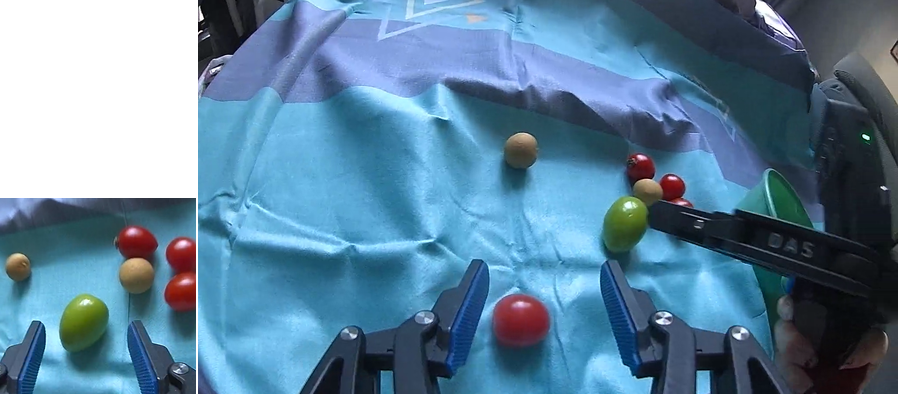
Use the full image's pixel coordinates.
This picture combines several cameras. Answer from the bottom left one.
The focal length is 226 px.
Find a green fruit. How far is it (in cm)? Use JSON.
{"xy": [84, 323], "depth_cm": 15.0}
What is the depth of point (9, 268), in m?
0.213
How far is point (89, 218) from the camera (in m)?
0.199
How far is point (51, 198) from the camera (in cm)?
20.9
